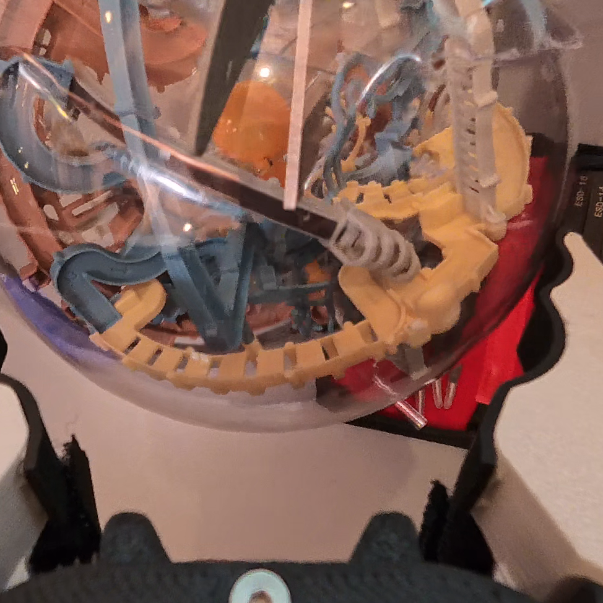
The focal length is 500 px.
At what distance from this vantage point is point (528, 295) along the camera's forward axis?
0.267m

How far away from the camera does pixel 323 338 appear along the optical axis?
0.116 meters

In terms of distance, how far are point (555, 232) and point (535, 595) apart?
90 millimetres

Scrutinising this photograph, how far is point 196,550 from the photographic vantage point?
1.031ft

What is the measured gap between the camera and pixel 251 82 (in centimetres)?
9.9

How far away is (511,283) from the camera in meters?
0.128

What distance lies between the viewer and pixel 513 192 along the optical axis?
11.2 cm

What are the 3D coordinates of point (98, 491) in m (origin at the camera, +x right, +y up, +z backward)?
(-0.128, -0.116, -0.314)

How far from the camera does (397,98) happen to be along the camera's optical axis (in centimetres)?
10.6

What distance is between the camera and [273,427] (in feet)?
0.432

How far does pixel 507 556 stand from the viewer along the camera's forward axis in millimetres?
72

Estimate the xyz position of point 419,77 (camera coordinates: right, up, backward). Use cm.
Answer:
(2.5, 4.9, -10.6)

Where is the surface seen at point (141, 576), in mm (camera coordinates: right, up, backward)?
(-17, -28, -53)
